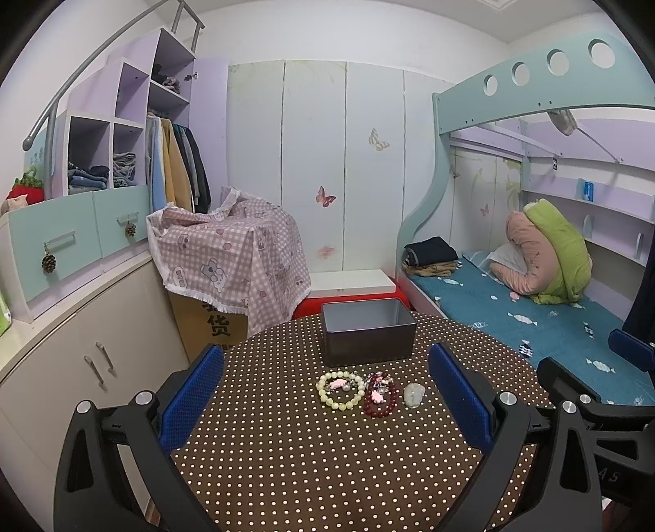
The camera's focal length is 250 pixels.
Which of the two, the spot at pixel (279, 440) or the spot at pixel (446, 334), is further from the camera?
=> spot at pixel (446, 334)
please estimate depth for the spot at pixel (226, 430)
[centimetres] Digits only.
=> 25.7
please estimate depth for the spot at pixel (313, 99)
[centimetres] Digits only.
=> 133.7
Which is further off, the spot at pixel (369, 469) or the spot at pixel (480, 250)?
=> spot at pixel (480, 250)
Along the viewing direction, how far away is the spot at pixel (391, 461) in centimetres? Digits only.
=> 21.9
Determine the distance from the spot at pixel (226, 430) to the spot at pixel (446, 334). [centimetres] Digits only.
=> 41.4
